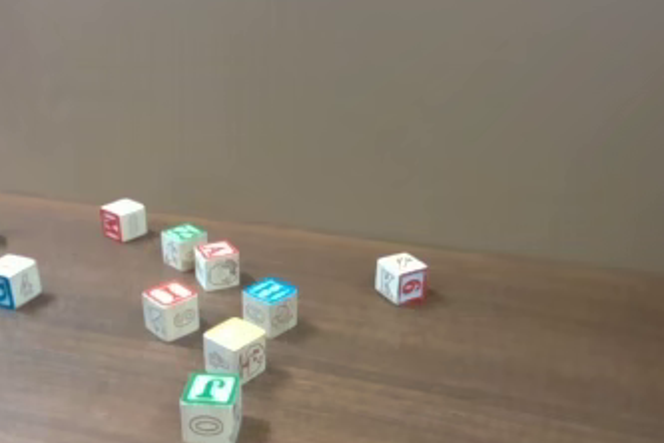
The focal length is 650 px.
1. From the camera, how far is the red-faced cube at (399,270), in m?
0.517
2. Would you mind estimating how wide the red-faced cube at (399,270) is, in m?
0.040
